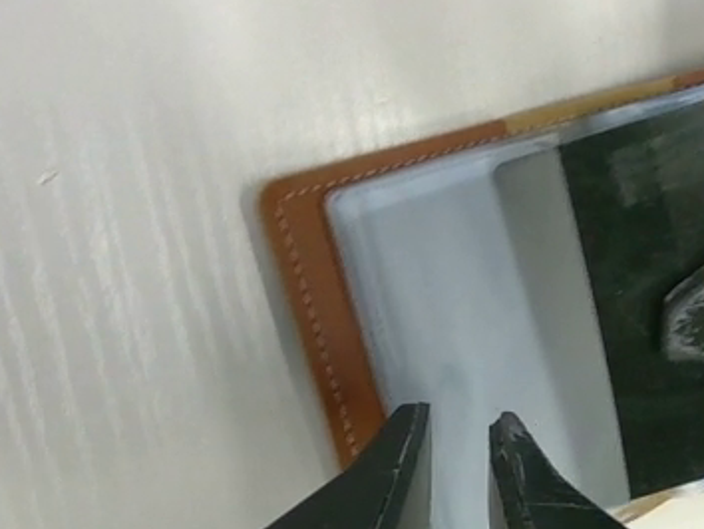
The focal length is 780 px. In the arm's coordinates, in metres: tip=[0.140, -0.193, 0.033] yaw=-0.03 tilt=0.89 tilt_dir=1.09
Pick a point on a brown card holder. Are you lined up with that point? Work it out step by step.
Brown card holder: pixel (291, 201)
Where the gripper would land if it went straight down: (408, 411)
Offset right in the picture ≈ -0.025 m
Offset up in the picture ≈ 0.044 m
Picture right, in the arm's axes = (cos(yaw), sin(yaw)) = (cos(-0.03), sin(-0.03)) = (1.000, -0.030)
Picture up, in the arm's axes = (-sin(yaw), cos(yaw)) = (0.030, 1.000)
Move = offset right · picture right + offset up · picture up = -0.025 · (1.000, -0.030) + 0.044 · (0.030, 1.000) = (-0.024, 0.045) m
Goal = tip + move = (0.140, -0.193) + (-0.024, 0.045) = (0.116, -0.148) m
Length of the move = √((-0.024)² + 0.045²) = 0.051 m
Lined up (within 0.02 m)? 0.051 ≥ 0.02, so no
